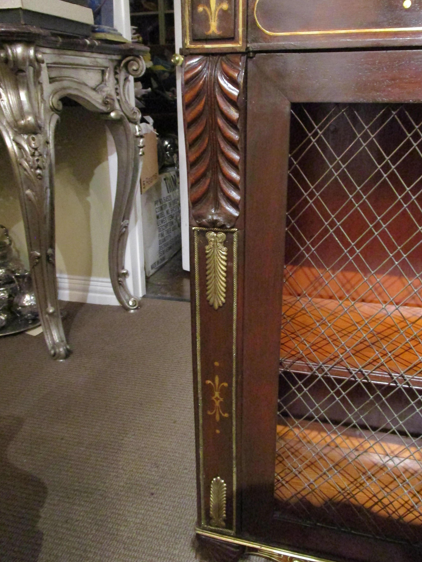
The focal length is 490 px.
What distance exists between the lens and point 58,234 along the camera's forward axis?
1.90m

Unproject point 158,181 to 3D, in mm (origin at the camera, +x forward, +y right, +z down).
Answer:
(2214, -238, -451)

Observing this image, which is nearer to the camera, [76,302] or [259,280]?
[259,280]

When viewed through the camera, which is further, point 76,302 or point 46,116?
point 76,302

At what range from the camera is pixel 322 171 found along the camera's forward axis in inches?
35.3

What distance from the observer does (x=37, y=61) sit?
1197mm

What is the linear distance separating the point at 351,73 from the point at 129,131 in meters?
1.16

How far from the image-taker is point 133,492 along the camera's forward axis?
3.51ft

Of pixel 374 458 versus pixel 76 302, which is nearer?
pixel 374 458

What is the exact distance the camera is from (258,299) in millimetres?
704

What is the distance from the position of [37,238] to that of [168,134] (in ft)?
4.22

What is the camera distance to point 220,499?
85cm

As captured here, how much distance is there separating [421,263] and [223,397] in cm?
48

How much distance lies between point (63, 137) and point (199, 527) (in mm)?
1398

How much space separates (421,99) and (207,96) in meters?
0.26

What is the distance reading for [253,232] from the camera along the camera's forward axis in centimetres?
67

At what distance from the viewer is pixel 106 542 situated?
3.13ft

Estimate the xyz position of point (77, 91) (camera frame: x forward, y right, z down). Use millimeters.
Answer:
(1391, -381, -540)

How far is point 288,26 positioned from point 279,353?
443 mm

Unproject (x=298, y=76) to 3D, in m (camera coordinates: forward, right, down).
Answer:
(0.59, 0.11, -0.25)

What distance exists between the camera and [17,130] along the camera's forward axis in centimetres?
124

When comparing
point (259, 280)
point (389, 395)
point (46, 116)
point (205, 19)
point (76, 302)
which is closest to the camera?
point (205, 19)

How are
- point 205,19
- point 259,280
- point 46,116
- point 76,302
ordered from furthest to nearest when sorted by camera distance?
point 76,302
point 46,116
point 259,280
point 205,19
